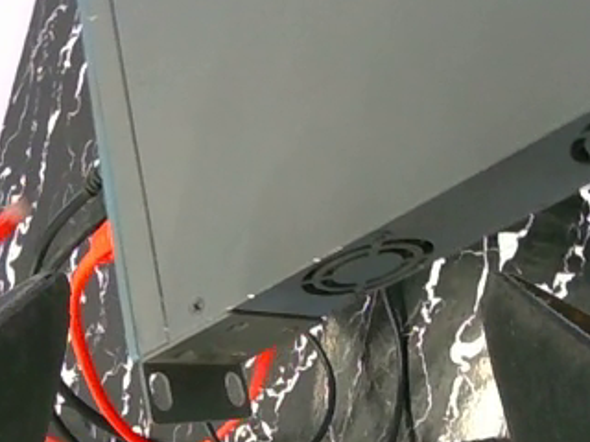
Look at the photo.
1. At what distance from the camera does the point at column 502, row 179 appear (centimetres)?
16.3 centimetres
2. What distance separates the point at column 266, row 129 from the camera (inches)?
8.0 inches
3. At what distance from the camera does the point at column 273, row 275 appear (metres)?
0.191 metres
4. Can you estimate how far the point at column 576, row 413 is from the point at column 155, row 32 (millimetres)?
190 millimetres
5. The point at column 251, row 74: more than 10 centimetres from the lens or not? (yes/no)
yes
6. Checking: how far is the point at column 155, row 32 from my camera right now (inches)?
9.6 inches
